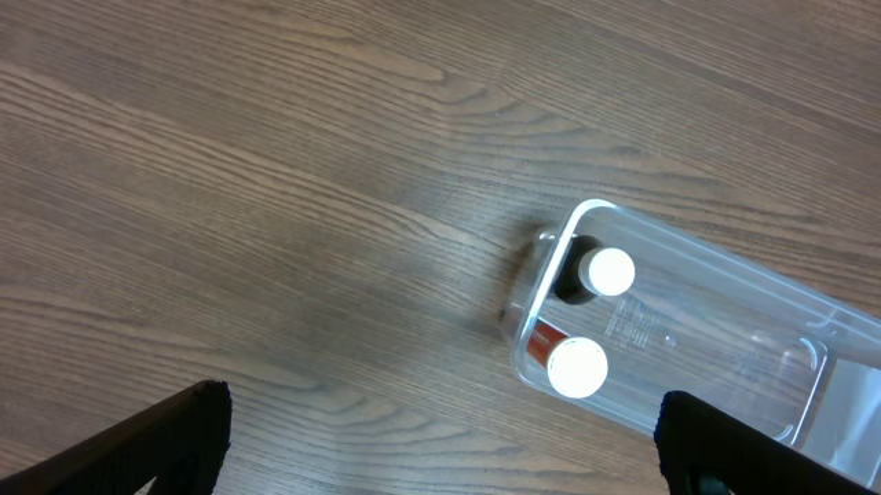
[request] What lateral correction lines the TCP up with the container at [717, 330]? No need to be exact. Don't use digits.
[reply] Right twenty-five centimetres
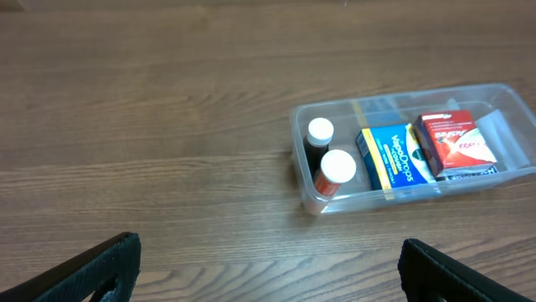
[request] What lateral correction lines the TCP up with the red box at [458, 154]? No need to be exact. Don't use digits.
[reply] Right twenty-five centimetres
